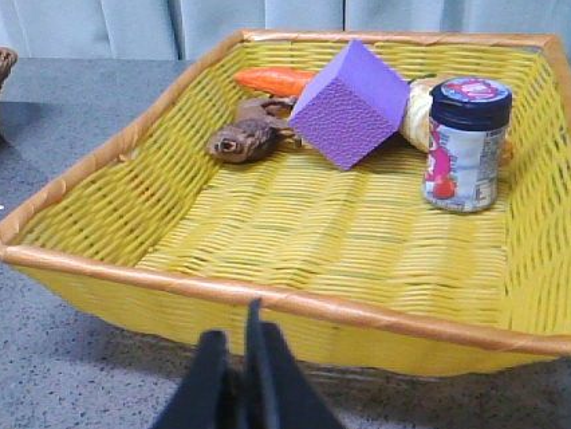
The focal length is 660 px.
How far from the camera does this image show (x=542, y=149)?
17.65 inches

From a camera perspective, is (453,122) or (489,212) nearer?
(453,122)

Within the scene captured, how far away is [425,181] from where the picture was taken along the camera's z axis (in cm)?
46.1

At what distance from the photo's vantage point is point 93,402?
1.094 feet

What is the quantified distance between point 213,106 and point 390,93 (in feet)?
0.485

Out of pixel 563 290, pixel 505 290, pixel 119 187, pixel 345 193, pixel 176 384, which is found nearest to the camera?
pixel 563 290

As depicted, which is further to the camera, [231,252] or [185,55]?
[185,55]

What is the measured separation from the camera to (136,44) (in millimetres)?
771

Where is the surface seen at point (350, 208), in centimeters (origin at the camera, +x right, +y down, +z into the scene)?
(4.5, -0.4, 46.5)

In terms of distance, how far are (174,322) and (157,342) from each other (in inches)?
2.20

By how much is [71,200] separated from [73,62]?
1.531 ft

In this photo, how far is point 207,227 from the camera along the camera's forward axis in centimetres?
45.0

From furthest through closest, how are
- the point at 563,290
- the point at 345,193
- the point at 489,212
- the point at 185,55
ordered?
1. the point at 185,55
2. the point at 345,193
3. the point at 489,212
4. the point at 563,290

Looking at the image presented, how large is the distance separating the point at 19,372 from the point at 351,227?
22.3 cm

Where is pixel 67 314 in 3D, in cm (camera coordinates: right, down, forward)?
(-13.2, 6.0, 39.2)

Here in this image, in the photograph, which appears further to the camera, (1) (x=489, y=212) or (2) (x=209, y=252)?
(1) (x=489, y=212)

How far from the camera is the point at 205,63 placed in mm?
554

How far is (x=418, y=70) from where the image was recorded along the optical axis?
0.585m

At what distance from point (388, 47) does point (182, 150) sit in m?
0.213

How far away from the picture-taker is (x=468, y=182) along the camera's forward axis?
1.448ft

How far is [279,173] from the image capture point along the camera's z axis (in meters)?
0.513

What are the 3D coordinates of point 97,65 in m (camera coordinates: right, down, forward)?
(-0.226, -0.180, 0.774)

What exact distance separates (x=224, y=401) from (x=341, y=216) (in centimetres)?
37.0
